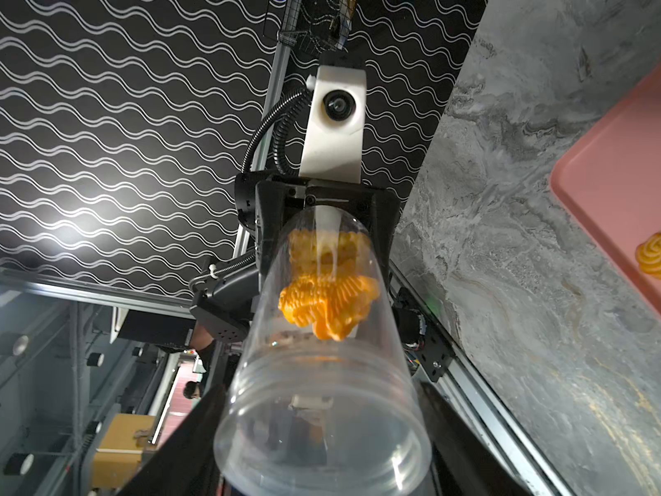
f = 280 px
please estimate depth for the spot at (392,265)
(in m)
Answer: 0.729 m.
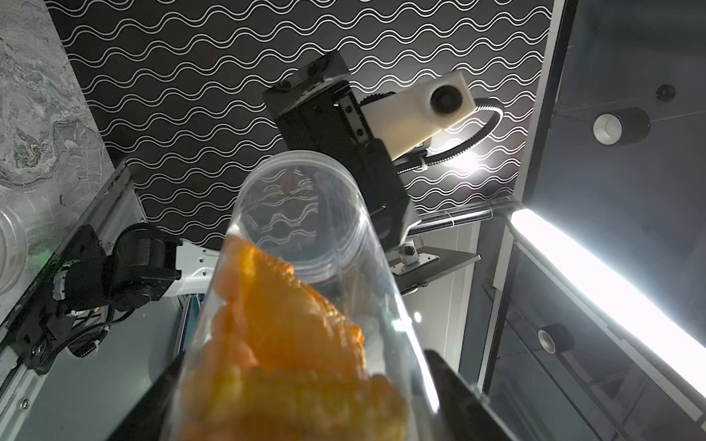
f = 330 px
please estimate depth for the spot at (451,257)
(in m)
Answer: 0.869 m.
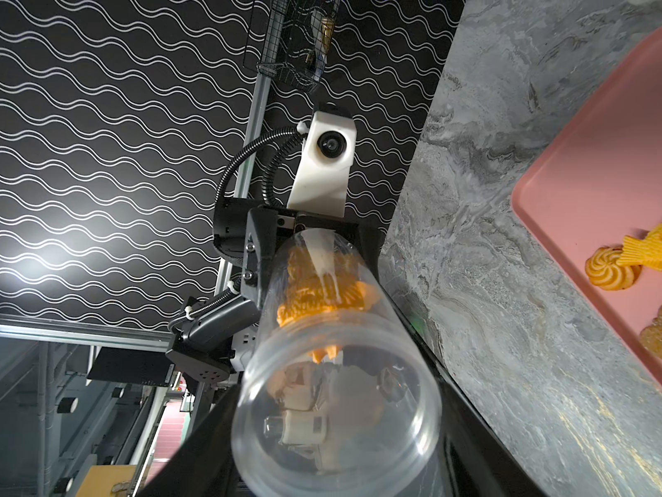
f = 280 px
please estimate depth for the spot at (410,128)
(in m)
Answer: 0.736 m.
